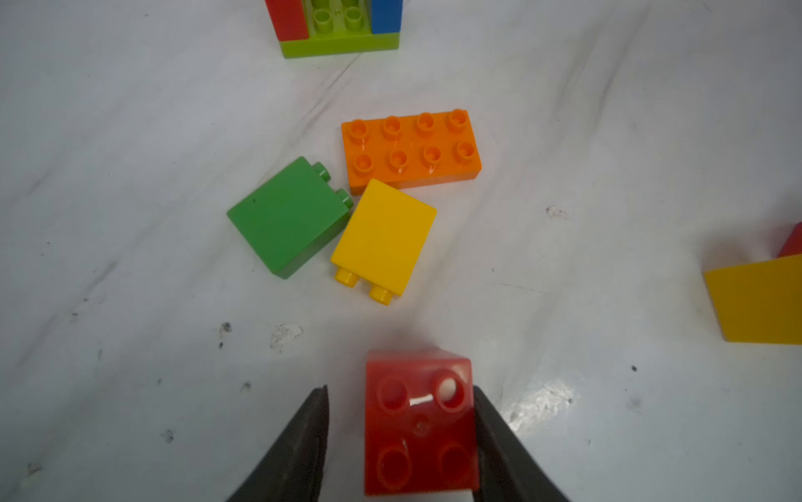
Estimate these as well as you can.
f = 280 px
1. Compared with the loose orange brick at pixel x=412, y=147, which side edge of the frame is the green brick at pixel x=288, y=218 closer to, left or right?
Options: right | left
left
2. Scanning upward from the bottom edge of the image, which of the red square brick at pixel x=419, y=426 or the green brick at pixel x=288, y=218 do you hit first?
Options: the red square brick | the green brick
the red square brick
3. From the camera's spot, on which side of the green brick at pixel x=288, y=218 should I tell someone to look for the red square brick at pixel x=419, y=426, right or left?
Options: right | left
right
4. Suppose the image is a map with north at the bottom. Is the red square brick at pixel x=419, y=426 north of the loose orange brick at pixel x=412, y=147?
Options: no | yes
yes
